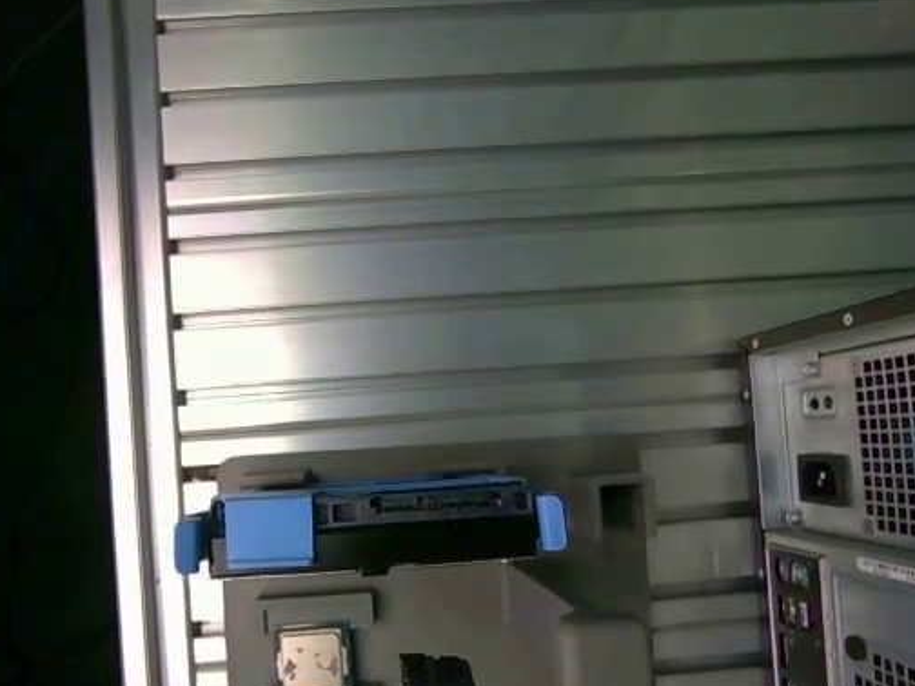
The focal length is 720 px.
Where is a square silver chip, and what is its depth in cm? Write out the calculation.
Location: (309, 656)
Edge pixels: (276, 665), (347, 660)
Apparent size = √((347 − 276)² + (665 − 660)²) = 71 px
True size ≈ 3.4 cm
Distance = focal length × true size / apparent size = 720 × 3.4 / 71 = 34.5 cm
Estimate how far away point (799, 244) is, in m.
0.387
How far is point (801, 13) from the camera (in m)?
0.392
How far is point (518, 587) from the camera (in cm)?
33.7
